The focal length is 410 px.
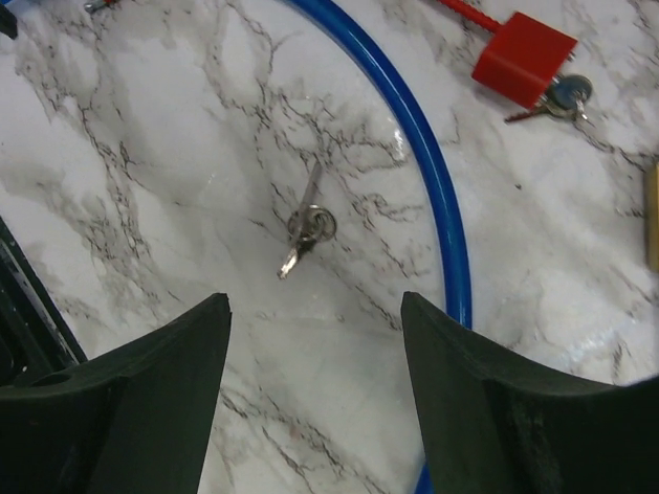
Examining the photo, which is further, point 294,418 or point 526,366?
point 294,418

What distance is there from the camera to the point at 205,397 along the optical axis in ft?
0.394

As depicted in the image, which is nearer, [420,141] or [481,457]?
[481,457]

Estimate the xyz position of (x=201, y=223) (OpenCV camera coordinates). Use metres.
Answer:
(-0.073, -0.013, 0.235)

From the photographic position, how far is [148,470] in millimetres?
83

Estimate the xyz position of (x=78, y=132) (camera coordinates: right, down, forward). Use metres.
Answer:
(-0.159, -0.072, 0.258)

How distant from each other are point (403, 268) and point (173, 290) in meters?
0.134

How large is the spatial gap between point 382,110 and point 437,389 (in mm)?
149

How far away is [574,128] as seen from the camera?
0.607 feet

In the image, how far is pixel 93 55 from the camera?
255mm

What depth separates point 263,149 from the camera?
8.85 inches

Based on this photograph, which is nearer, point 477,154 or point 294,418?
point 477,154

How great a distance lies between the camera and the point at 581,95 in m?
0.172

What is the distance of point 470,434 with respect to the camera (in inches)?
3.06

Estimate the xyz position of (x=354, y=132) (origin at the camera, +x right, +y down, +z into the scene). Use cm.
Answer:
(1.3, -5.9, 21.2)

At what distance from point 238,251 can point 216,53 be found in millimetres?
113

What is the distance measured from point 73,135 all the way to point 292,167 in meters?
0.150

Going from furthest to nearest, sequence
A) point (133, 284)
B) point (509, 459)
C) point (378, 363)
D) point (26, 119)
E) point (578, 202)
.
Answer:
point (26, 119) → point (133, 284) → point (378, 363) → point (578, 202) → point (509, 459)

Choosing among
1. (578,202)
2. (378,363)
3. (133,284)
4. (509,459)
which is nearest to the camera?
(509,459)

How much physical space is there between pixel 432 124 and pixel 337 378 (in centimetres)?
13.8

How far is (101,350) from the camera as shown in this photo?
0.254 meters

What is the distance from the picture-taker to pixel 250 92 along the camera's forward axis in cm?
22.7

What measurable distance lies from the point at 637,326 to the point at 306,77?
19.8 cm
